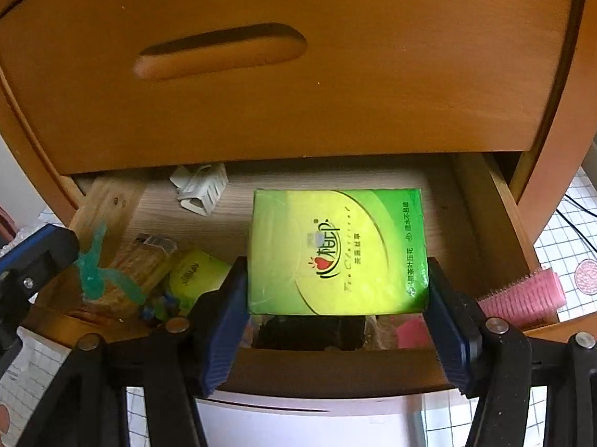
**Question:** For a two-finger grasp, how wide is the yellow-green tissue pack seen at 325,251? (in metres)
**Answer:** Close to 0.043 metres.

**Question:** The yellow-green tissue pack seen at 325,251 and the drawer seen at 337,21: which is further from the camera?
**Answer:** That's the drawer.

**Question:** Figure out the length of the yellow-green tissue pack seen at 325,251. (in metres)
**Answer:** Around 0.061 metres long.

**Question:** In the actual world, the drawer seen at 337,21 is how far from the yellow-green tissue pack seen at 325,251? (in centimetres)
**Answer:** roughly 10.4 centimetres

